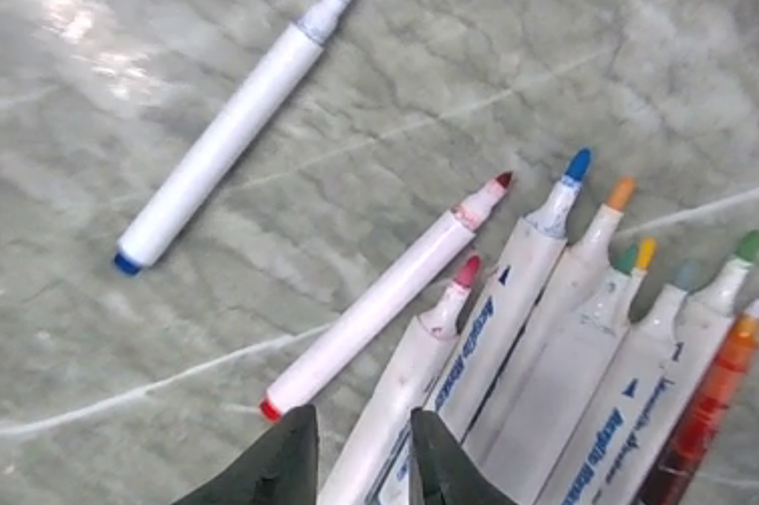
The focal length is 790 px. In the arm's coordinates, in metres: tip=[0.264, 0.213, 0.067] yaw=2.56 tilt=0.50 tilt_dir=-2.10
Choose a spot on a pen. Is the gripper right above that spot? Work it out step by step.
Pen: pixel (298, 47)
Going straight down, the gripper lands at: (374, 329)
Offset right in the image ≈ -0.016 m
Offset up in the image ≈ 0.066 m
Image right, in the arm's axes = (cos(yaw), sin(yaw)) = (cos(2.56), sin(2.56)) = (-0.836, 0.549)
Image up, in the arm's axes = (-sin(yaw), cos(yaw)) = (-0.549, -0.836)
Move = offset right × image right + offset up × image up = -0.016 × (-0.836, 0.549) + 0.066 × (-0.549, -0.836) = (-0.023, -0.064) m
Goal = tip + move = (0.264, 0.213) + (-0.023, -0.064) = (0.241, 0.149) m
Distance to move = √((-0.023)² + (-0.064)²) = 0.068 m
Lined up (within 0.02 m)? 0.068 ≥ 0.02, so no
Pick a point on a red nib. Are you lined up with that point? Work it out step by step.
Red nib: pixel (464, 278)
Going straight down, the gripper lands at: (374, 329)
Offset right in the image ≈ 0.021 m
Offset up in the image ≈ 0.014 m
Image right, in the arm's axes = (cos(yaw), sin(yaw)) = (cos(2.56), sin(2.56)) = (-0.836, 0.549)
Image up, in the arm's axes = (-sin(yaw), cos(yaw)) = (-0.549, -0.836)
Move = offset right × image right + offset up × image up = 0.021 × (-0.836, 0.549) + 0.014 × (-0.549, -0.836) = (-0.025, 0.000) m
Goal = tip + move = (0.264, 0.213) + (-0.025, 0.000) = (0.239, 0.213) m
Distance to move = √((-0.025)² + 0.000²) = 0.025 m
Lined up (within 0.02 m)? 0.025 ≥ 0.02, so no
